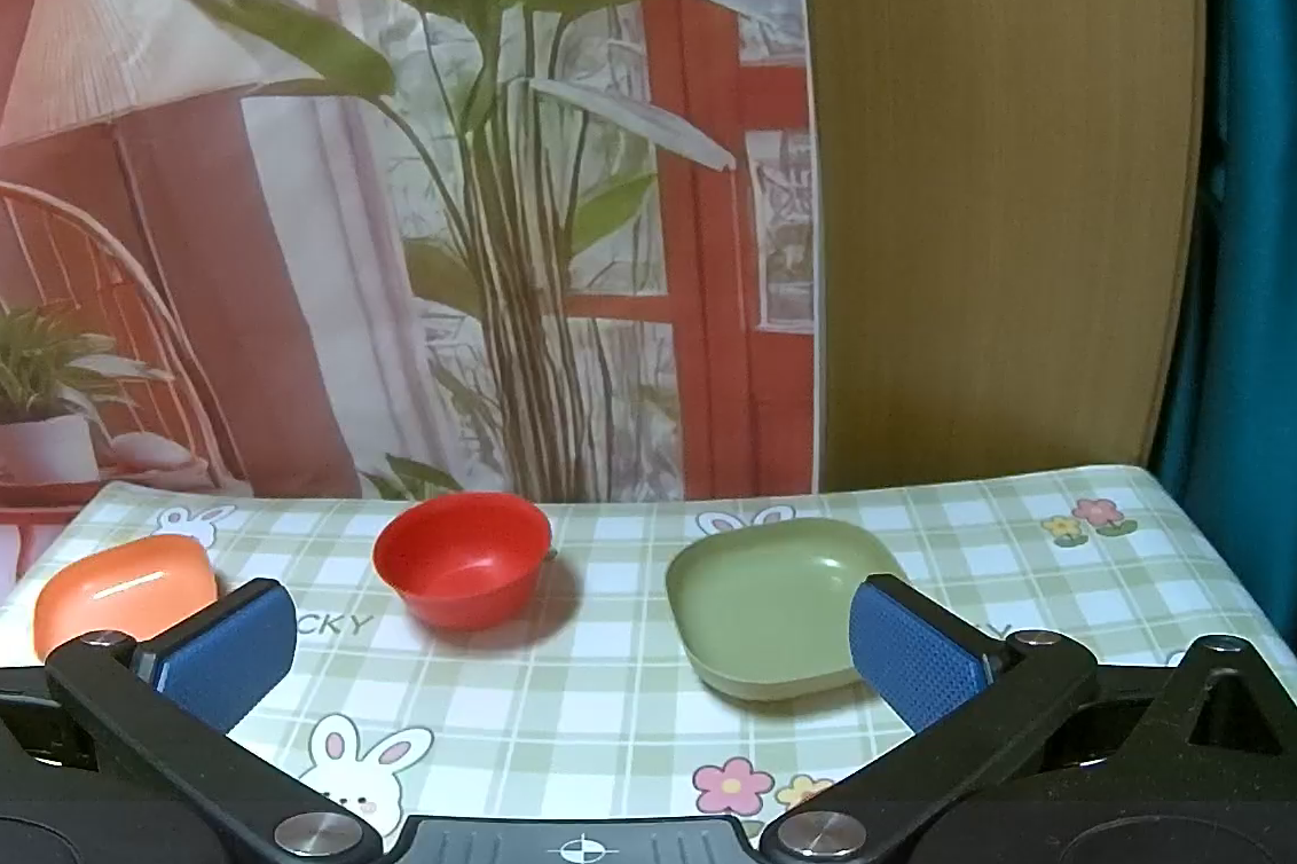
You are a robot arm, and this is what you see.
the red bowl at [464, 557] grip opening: 12 cm
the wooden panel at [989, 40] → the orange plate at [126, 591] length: 76 cm
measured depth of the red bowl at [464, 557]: 61 cm
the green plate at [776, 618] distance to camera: 53 cm
